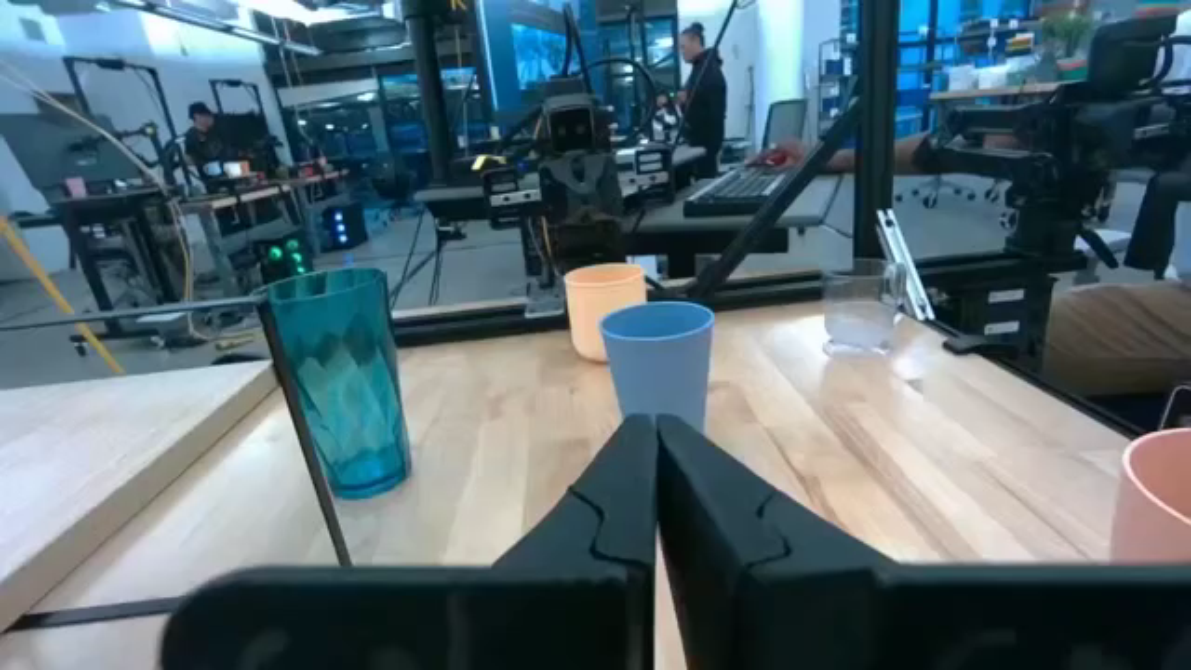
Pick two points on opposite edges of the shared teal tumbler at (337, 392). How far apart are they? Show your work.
Physical size ~ 16.7 cm
Edges: (320, 272), (352, 497)
Apparent size = sqrt((352 - 320)**2 + (497 - 272)**2) = 227 px
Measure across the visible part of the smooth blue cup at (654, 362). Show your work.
Physical size ~ 6.8 cm
Edges: (609, 358), (708, 367)
Apparent size = sqrt((708 - 609)**2 + (367 - 358)**2) = 99 px
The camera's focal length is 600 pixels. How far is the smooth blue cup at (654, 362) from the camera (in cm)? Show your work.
Depth = focal length * physical size / apparent size = 600 * 6.8 / 99 = 41.2 cm
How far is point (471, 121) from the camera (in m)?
1.16
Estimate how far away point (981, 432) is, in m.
0.44
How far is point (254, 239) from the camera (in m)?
4.74
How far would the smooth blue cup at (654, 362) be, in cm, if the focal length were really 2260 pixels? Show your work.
Depth = focal length * physical size / apparent size = 2260 * 6.8 / 99 = 155.2 cm
